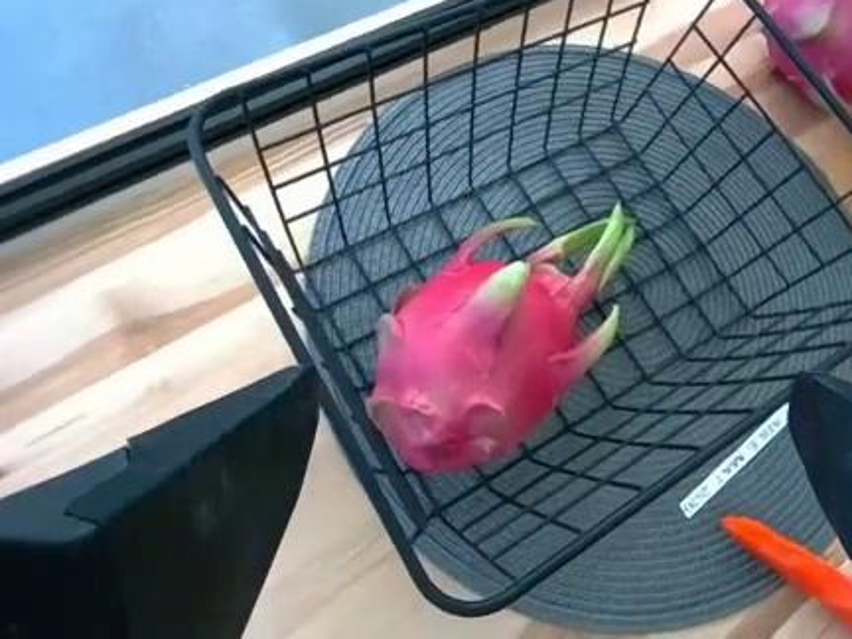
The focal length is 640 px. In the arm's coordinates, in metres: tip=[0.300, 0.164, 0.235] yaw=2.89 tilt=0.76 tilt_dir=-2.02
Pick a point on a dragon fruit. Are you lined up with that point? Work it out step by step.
Dragon fruit: at (488, 355)
Where the gripper would land if lowered vertically: (442, 502)
Gap right in the image ≈ 0.010 m
Gap up in the image ≈ 0.055 m
Image right, in the arm's axes = (cos(yaw), sin(yaw)) = (cos(2.89), sin(2.89)) = (-0.969, 0.249)
Image up, in the arm's axes = (-sin(yaw), cos(yaw)) = (-0.249, -0.969)
Move = gap right × image right + gap up × image up = 0.010 × (-0.969, 0.249) + 0.055 × (-0.249, -0.969) = (-0.023, -0.051) m
Goal = tip + move = (0.300, 0.164) + (-0.023, -0.051) = (0.277, 0.113) m
Length of the move = √((-0.023)² + (-0.051)²) = 0.056 m
Lined up (within 0.02 m)? 0.056 ≥ 0.02, so no
